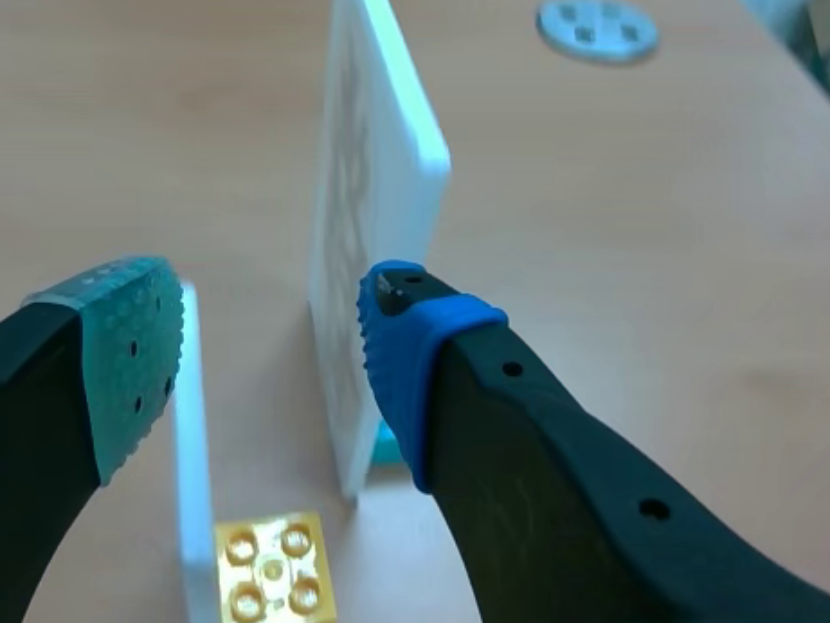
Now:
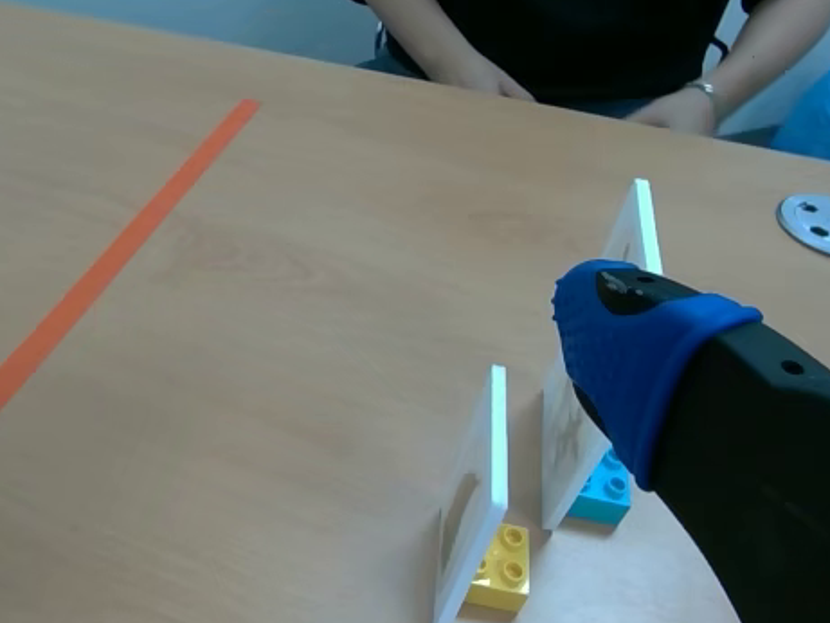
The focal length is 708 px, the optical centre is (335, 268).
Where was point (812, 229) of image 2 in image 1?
[576, 36]
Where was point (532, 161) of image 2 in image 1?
[247, 18]
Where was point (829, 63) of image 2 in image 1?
out of view
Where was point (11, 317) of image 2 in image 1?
out of view
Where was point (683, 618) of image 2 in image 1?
hidden
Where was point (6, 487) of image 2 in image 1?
out of view
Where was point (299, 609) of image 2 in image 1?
out of view
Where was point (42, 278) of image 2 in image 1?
out of view
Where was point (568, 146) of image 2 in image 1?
out of view
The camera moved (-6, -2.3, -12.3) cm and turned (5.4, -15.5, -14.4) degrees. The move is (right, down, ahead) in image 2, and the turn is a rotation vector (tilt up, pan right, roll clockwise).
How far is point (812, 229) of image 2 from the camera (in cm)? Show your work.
Same point in image 1: (576, 36)
Lens distortion: too large to triangulate
Estimated depth ≈ 52.7 cm
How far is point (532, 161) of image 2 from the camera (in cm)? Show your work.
Same point in image 1: (247, 18)
Lens distortion: small
With the camera's turn undone = (247, 18) rotated by (-5.4, 15.5, 14.4) degrees = (494, 98)
Disparity in y = 98 - 161 = -63 px
Pixels from centre = 98 - 268 = -170 px
Depth = (focal length · move down - pixels from centre · move ahead) / disparity = (708 · (-2.3) - (-170) · (-12.3)) / (-63) = (-1628.4 - 2091) / (-63) = -3719.4 / (-63) = 59.0 cm
